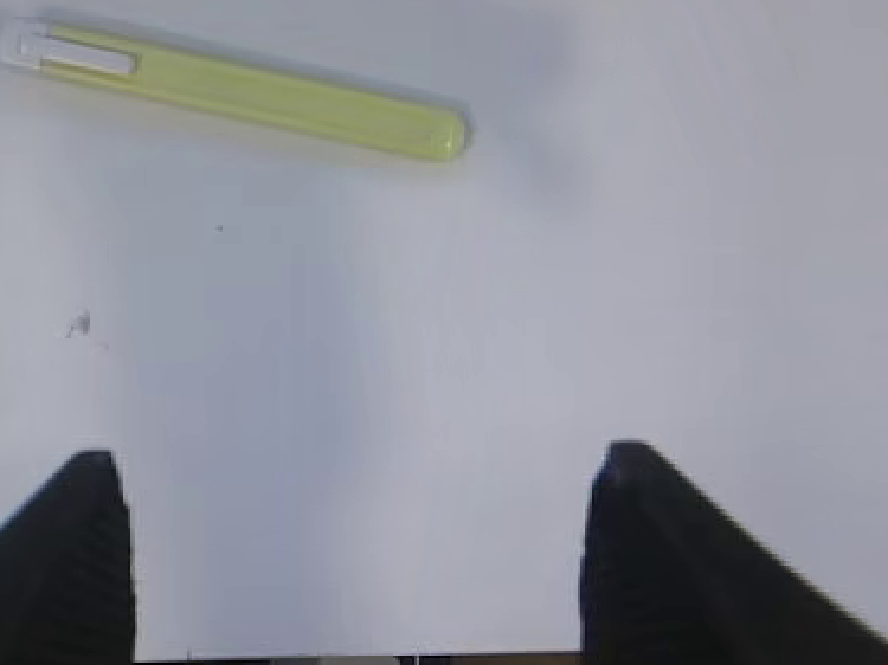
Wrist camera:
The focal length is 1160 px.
Prompt: Could you estimate how far the yellow-green knife is from the fingertips of the gripper in m? Tell me briefly.
Response: Roughly 0.213 m.

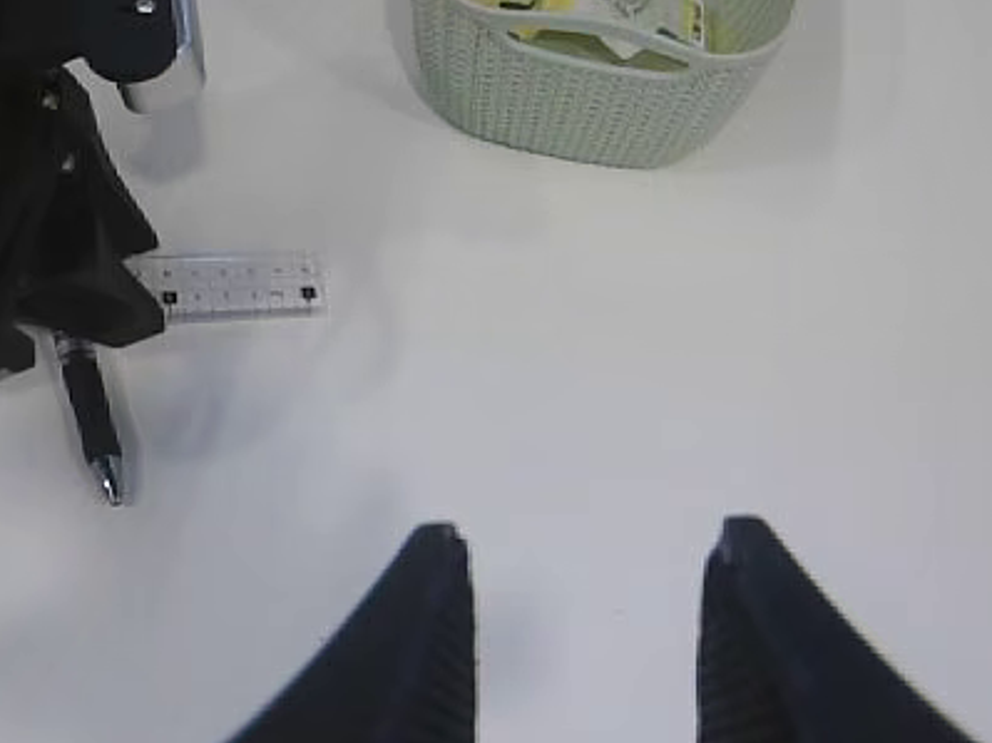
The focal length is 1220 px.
Prompt: Could you estimate how far the pen is from the fingertips of the gripper in m? Tell me briefly.
Response: Roughly 0.352 m.

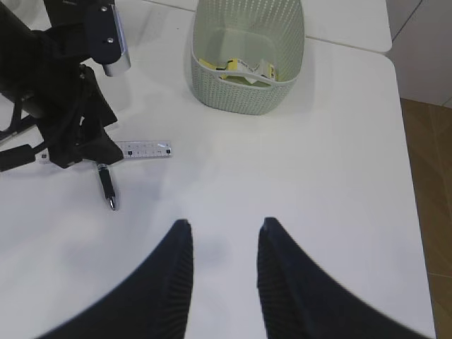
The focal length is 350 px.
Prompt: Could you estimate how far the pen is from the fingertips of the gripper in m? Tell me briefly.
Response: Roughly 0.347 m.

